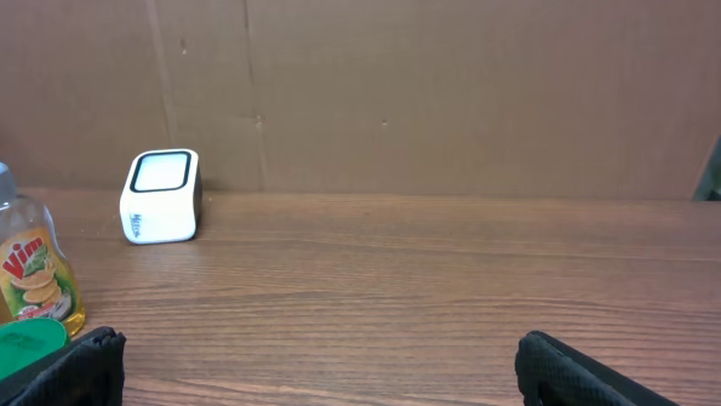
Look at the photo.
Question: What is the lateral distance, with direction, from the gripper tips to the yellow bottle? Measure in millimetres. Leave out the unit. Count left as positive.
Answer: 245

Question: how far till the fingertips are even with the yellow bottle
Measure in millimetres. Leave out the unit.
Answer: 184

